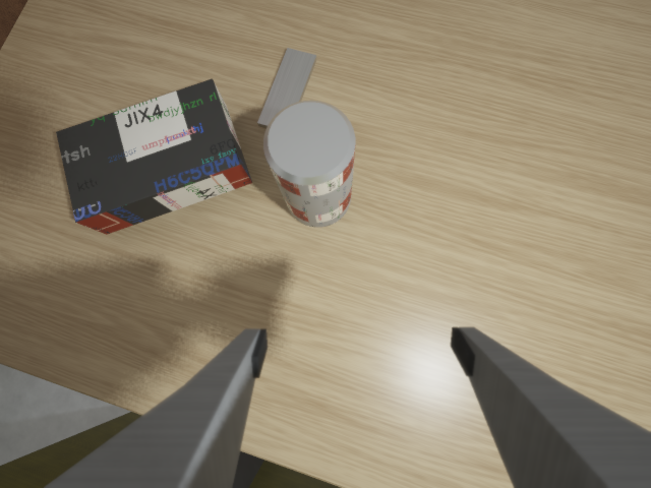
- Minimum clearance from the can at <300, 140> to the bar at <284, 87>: 5cm
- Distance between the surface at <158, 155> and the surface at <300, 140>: 16cm
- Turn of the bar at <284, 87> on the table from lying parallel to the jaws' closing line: 71°
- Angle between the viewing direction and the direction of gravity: 13°
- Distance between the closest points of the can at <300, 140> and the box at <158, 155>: 4cm
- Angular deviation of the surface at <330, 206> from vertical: 0°
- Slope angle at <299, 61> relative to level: 0°
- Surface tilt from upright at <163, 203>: 0°
